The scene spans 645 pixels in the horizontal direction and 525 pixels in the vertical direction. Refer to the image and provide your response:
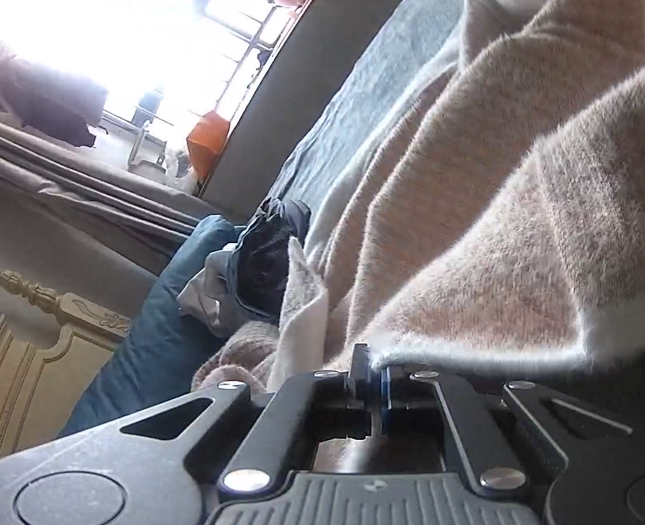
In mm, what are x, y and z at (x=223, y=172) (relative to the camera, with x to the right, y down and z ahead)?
(-417, -367, 1773)

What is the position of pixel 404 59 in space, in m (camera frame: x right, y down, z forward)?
(0.126, -0.326, 0.640)

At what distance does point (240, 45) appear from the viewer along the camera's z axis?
2.072m

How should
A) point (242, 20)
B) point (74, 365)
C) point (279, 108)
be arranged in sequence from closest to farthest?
point (74, 365)
point (279, 108)
point (242, 20)

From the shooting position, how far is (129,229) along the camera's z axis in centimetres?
163.5

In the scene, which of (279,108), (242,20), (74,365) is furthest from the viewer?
(242,20)

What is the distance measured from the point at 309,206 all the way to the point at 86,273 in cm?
128.3

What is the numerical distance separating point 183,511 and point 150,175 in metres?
2.400

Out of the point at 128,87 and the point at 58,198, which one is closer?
the point at 58,198

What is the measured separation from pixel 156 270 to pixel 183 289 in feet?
2.978

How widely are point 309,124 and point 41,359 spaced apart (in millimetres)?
1317

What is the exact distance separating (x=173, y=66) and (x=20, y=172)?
3.483ft

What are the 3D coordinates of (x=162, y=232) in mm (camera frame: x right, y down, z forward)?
(-631, -111, 1643)

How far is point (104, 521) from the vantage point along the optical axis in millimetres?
49

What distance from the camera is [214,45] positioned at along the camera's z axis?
2.072 metres

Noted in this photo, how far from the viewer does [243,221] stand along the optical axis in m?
1.892

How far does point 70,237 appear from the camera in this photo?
1.646 m

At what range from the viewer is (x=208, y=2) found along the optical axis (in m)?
1.924

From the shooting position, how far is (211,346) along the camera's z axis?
0.884 meters

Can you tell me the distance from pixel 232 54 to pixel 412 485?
2383 mm

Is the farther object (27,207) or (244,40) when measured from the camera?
(244,40)

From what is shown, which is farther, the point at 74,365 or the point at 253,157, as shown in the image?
the point at 253,157

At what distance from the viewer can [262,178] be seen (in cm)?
177.0
